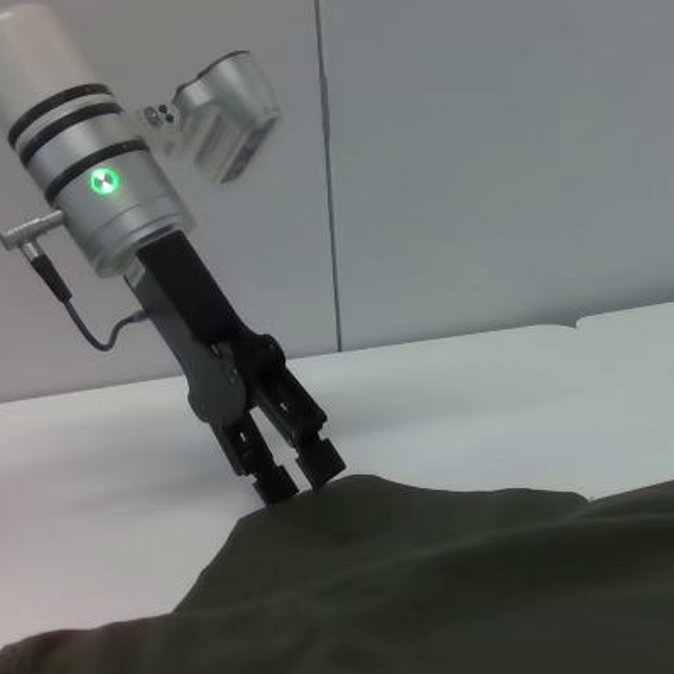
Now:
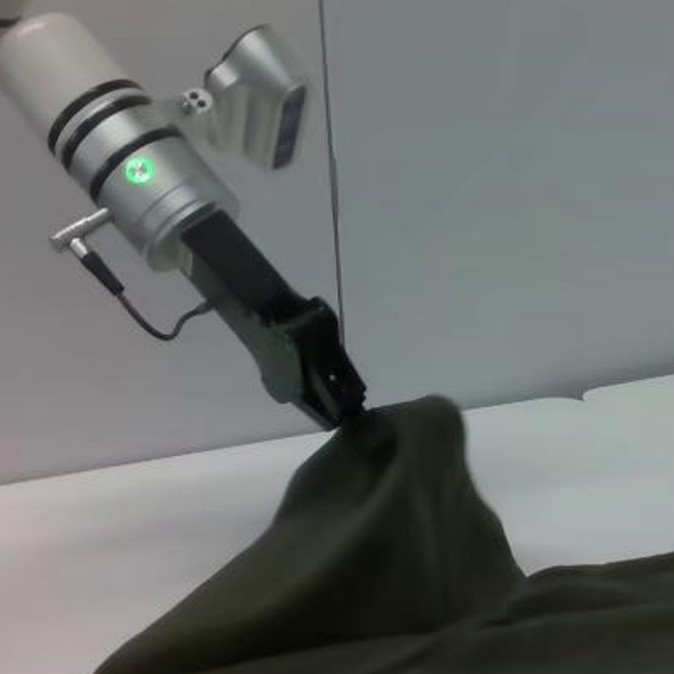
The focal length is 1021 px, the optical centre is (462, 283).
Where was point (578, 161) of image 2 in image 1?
[576, 83]
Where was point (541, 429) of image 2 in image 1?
[533, 355]
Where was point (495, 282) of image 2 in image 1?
[489, 207]
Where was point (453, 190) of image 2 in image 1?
[447, 111]
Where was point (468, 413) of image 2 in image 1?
[460, 338]
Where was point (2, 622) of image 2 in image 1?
out of view
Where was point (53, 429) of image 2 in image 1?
[40, 349]
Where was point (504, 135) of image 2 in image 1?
[500, 55]
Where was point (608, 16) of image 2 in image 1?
out of view
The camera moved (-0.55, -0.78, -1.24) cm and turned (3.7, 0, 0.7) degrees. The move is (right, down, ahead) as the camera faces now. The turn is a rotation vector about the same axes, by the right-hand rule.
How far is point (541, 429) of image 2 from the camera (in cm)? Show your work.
In image 1: (533, 355)
Lens distortion: small
With the camera's turn undone = (533, 355) rotated by (-3.7, 0, -0.7) degrees = (535, 421)
Parallax in y = 421 − 429 = -8 px, too small to triangulate
Depth by eye ≈ 84.3 cm
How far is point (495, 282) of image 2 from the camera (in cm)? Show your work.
In image 1: (489, 207)
Lens distortion: small
With the camera's turn undone = (489, 207) rotated by (-3.7, 0, -0.7) degrees = (488, 273)
Parallax in y = 273 − 282 = -9 px, too small to triangulate
Depth by eye ≈ 92.0 cm
